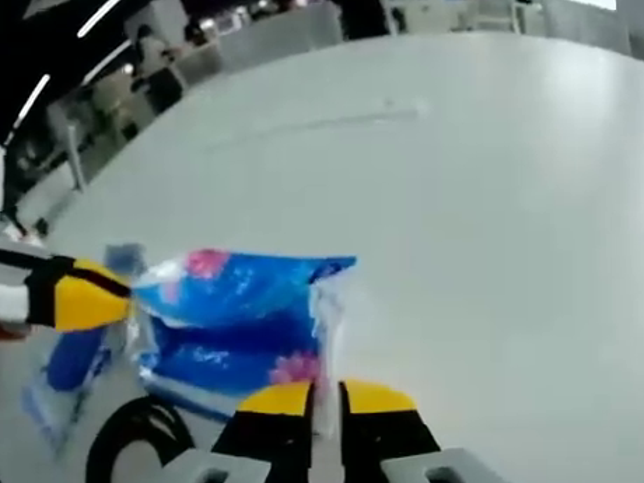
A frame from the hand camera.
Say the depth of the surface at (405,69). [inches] Along the camera's viewing axis, the surface at (405,69) is 16.6 in out.
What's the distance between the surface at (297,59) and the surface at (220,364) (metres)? distance from the surface at (297,59) to the surface at (220,364) is roughly 0.821 m
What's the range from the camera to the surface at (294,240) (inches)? The distance between the lens and the surface at (294,240) is 8.2 in.
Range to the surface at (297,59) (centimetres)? Looking through the camera, the surface at (297,59) is about 72.5 cm away.
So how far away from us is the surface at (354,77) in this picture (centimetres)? Relative to the camera, the surface at (354,77) sits at a depth of 44.2 cm.
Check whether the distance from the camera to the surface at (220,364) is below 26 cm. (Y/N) Y
